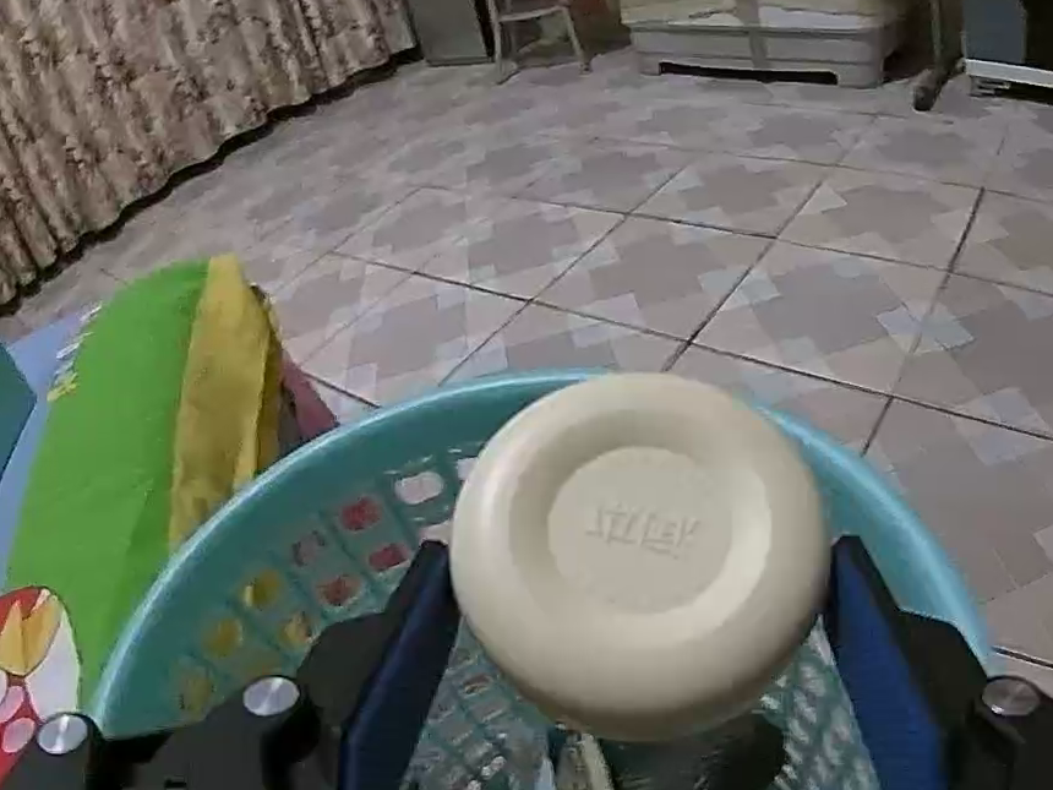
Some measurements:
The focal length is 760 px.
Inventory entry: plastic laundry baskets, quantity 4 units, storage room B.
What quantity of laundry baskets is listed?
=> The entry lists 4 units.
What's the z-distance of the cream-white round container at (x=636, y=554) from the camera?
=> 4.2 inches
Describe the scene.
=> A gripper holds a smooth cream-colored object over a teal plastic basket with holes in its sides. Colorful fabric-like items in green and yellow sit to the left. Behind them is a patterned tile floor, with a curtain on the left and some furniture at the back.
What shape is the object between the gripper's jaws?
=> It is round, with a circular recess in its face.
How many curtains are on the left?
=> One curtain
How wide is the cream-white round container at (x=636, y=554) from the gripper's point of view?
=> 2.3 inches
